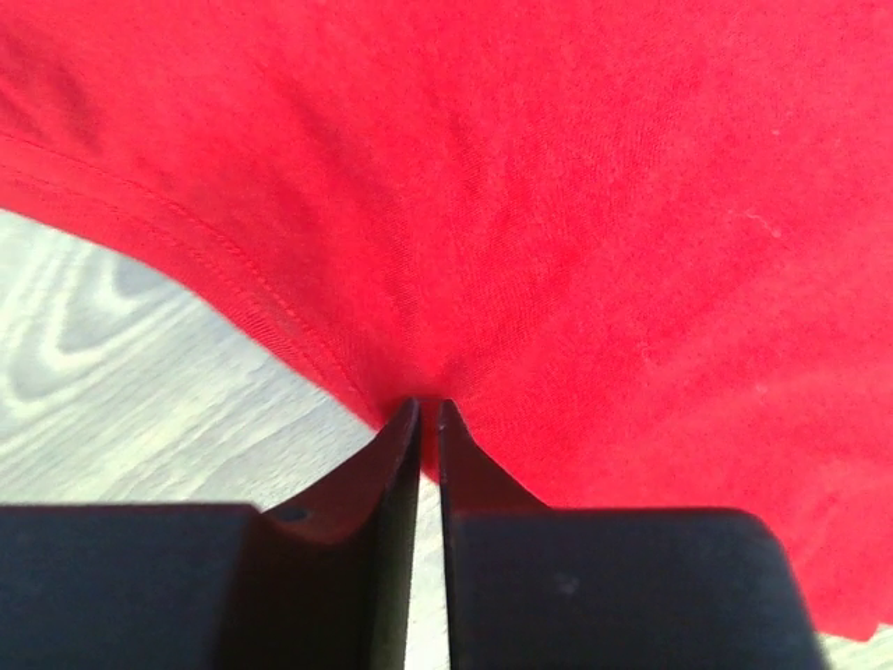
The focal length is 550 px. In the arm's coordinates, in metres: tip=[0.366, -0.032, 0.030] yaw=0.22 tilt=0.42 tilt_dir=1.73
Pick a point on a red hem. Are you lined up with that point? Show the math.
Red hem: at (275, 302)
Spot straight below the gripper: (429, 381)
Offset right in the image ≈ -0.040 m
Offset up in the image ≈ 0.025 m
Image right, in the arm's axes = (cos(yaw), sin(yaw)) = (cos(0.22), sin(0.22)) = (0.976, 0.218)
Image up, in the arm's axes = (-sin(yaw), cos(yaw)) = (-0.218, 0.976)
Move = offset right * image right + offset up * image up = -0.040 * (0.976, 0.218) + 0.025 * (-0.218, 0.976) = (-0.044, 0.016) m
Goal = tip + move = (0.366, -0.032) + (-0.044, 0.016) = (0.322, -0.016) m
Length of the move = sqrt((-0.044)^2 + 0.016^2) = 0.047 m
Lined up (within 0.02 m)? 0.047 >= 0.02, so no
